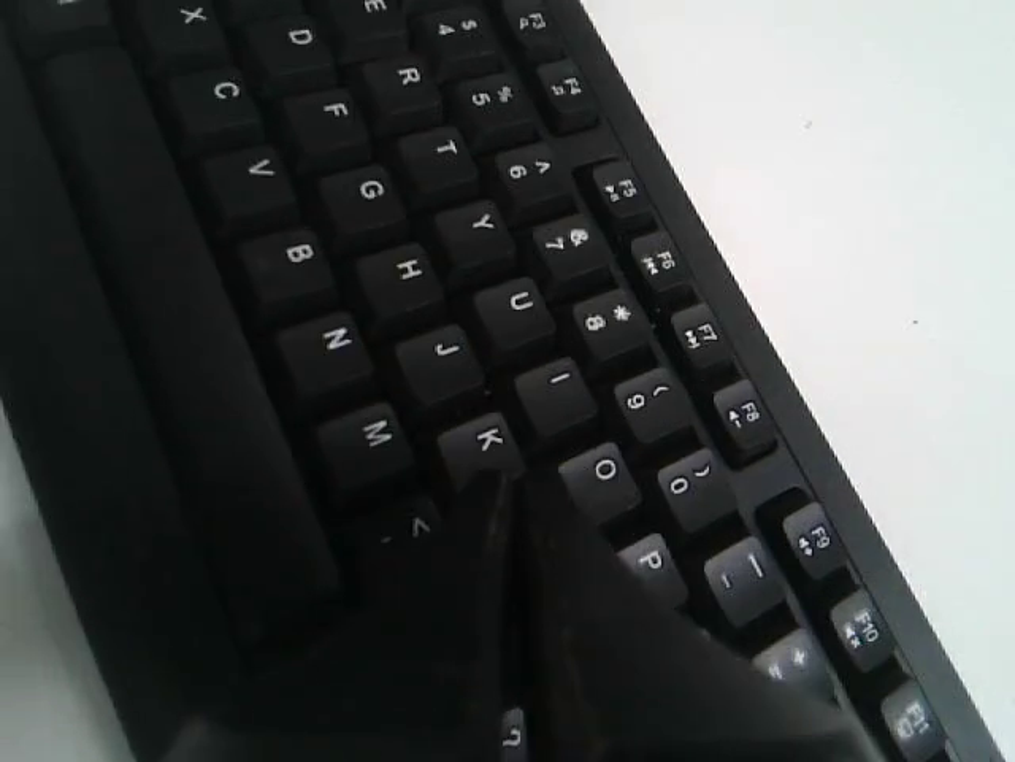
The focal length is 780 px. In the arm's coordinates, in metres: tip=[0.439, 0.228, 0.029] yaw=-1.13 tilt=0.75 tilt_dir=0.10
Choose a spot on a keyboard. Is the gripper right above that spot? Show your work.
Keyboard: at (343, 257)
Spot straight below the gripper: (477, 575)
Gap right in the picture ≈ -0.028 m
Gap up in the picture ≈ 0.060 m
Picture right, in the arm's axes = (cos(yaw), sin(yaw)) = (cos(-1.13), sin(-1.13)) = (0.427, -0.904)
Picture up, in the arm's axes = (-sin(yaw), cos(yaw)) = (0.904, 0.427)
Move = gap right × picture right + gap up × picture up = -0.028 × (0.427, -0.904) + 0.060 × (0.904, 0.427) = (0.042, 0.051) m
New position = tip + move = (0.439, 0.228) + (0.042, 0.051) = (0.481, 0.279) m
Length of the move = √(0.042² + 0.051²) = 0.066 m
Lined up (within 0.02 m)? 0.066 ≥ 0.02, so no
